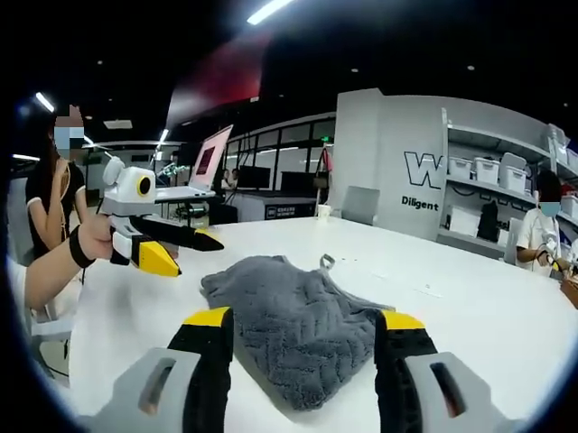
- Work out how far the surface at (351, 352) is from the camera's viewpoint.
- 13.7 centimeters
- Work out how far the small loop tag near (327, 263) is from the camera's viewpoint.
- 28.4 centimeters
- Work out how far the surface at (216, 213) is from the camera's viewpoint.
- 265.0 centimeters
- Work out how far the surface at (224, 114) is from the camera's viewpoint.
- 56.3 centimeters
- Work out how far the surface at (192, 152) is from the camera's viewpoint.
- 220.4 centimeters
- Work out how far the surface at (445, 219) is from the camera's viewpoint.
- 181.7 centimeters
